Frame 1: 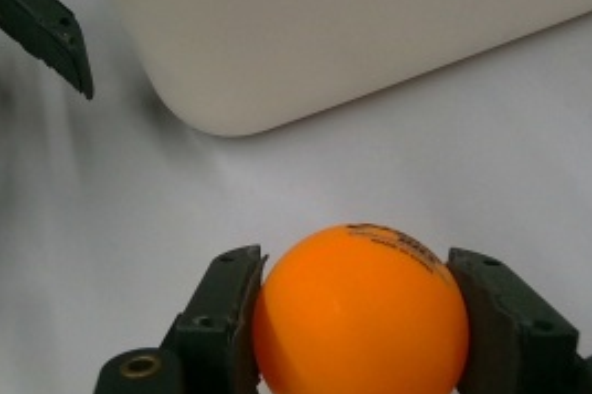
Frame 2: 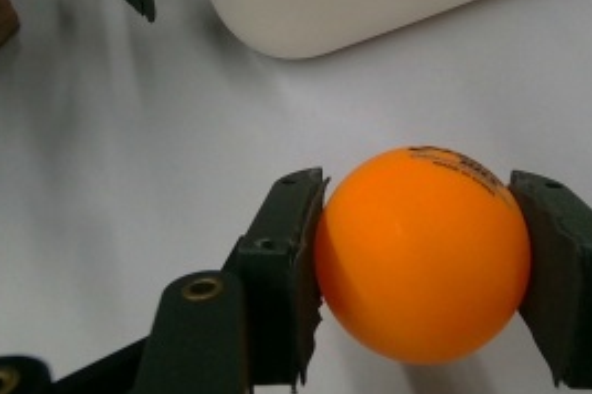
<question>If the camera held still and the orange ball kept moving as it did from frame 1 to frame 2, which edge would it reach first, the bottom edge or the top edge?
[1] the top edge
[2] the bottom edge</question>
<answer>1</answer>
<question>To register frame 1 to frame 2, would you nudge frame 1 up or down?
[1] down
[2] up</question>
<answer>2</answer>
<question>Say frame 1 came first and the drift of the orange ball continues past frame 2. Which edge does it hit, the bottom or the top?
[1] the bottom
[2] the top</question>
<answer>2</answer>
